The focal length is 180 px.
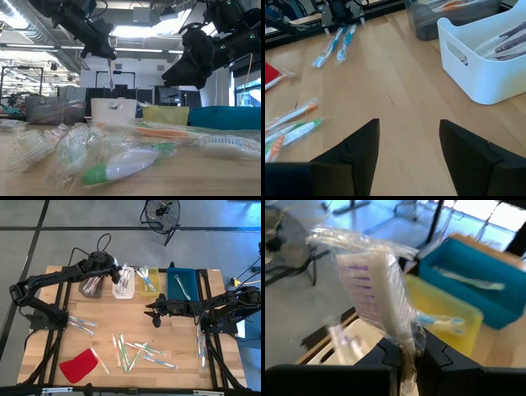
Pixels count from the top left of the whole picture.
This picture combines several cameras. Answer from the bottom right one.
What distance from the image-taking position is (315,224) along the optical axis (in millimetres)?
2190

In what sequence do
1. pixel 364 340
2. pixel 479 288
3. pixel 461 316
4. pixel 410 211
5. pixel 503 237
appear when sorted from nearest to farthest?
pixel 364 340 → pixel 461 316 → pixel 479 288 → pixel 503 237 → pixel 410 211

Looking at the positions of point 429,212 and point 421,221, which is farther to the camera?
point 429,212

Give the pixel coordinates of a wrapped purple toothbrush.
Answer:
(373, 289)

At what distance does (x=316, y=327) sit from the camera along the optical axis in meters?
1.276

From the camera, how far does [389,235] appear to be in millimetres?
2309

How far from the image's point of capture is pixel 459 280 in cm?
50.6

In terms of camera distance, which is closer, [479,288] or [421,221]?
[479,288]

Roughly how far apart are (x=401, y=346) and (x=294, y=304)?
1533 mm

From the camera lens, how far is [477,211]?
9.271ft

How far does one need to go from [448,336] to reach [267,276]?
1.725 meters

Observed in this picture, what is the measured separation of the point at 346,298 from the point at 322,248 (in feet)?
2.609

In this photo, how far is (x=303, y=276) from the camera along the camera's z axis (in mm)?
1590

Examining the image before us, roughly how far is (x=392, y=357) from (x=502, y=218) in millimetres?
3323

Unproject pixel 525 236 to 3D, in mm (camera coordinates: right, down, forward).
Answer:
(556, -265, 773)

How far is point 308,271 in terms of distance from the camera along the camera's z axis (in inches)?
63.88

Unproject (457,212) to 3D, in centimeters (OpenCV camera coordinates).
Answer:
(103.3, -142.8, 297.0)

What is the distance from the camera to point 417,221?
2.681 m
